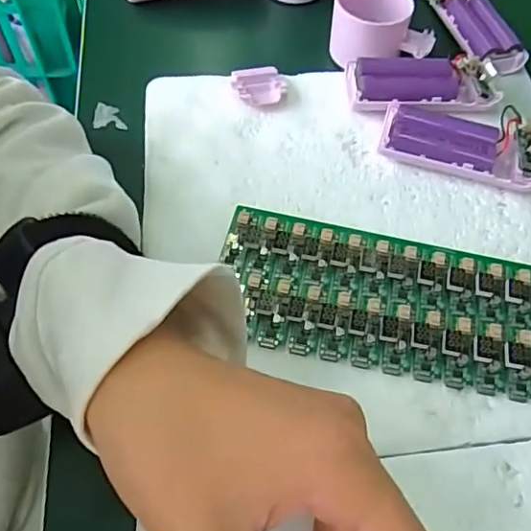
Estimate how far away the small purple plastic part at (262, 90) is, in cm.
36.9
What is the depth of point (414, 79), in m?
0.361
